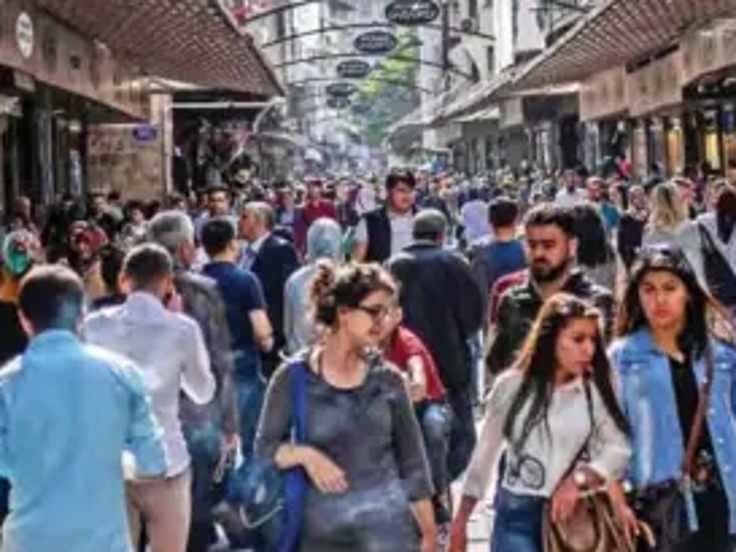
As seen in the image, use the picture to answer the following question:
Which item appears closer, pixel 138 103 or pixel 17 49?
pixel 17 49

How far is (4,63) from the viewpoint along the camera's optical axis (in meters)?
22.2

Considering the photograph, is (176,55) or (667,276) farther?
(176,55)

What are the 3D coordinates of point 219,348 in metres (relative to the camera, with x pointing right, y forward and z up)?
(-0.59, 9.51, -0.29)

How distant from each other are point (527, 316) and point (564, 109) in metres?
54.0

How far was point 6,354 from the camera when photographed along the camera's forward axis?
9.51m

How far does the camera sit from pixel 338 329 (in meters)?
6.47

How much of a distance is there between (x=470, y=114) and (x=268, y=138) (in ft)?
26.3

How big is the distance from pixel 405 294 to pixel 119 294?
1.27 m

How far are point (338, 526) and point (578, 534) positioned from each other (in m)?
0.66

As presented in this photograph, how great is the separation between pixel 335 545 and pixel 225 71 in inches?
1309

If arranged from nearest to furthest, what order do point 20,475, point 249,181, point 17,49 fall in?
point 20,475, point 17,49, point 249,181

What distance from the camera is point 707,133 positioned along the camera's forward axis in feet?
133

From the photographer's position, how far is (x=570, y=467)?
6.52 meters

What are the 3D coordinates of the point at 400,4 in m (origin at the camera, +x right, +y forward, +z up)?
(0.55, 40.83, 4.63)

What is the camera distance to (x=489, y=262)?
463 inches

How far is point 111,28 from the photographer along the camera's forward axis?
28.9m

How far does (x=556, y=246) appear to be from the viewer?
28.1 ft

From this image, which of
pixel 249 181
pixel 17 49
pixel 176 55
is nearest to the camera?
pixel 17 49

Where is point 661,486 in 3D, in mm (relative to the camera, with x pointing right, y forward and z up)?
(823, 6694, -589)

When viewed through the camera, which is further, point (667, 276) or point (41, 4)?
point (41, 4)

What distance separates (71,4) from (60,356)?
62.1 ft

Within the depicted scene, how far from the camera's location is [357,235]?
48.6 feet
